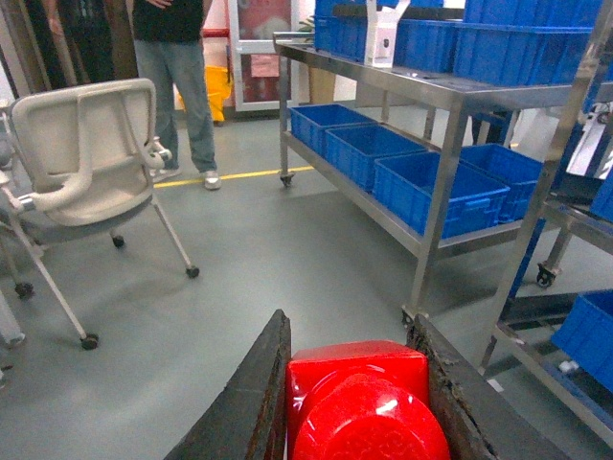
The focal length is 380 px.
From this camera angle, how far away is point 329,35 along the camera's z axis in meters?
1.904

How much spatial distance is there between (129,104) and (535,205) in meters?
1.201

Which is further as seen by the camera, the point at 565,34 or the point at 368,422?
the point at 565,34

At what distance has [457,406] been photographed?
66mm

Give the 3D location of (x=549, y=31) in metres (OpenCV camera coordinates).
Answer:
(0.665, -0.584, 1.062)

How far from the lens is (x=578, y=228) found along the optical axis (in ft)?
2.849

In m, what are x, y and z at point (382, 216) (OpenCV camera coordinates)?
(0.278, -0.093, 1.490)

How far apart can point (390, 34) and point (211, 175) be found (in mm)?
1508

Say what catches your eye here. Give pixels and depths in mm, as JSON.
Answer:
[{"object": "glossy red block", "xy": [359, 397], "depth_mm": 71}]

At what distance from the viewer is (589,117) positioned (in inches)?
32.87

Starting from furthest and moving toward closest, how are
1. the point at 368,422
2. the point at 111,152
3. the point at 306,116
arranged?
the point at 306,116 > the point at 111,152 > the point at 368,422

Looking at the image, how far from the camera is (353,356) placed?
7.9cm

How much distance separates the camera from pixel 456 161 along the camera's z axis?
1105 millimetres

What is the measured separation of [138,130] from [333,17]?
3.660ft

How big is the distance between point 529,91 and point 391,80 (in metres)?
0.423

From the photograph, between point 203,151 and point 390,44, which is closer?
point 390,44

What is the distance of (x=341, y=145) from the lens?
176.3 centimetres

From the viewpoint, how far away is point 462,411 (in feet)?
0.213
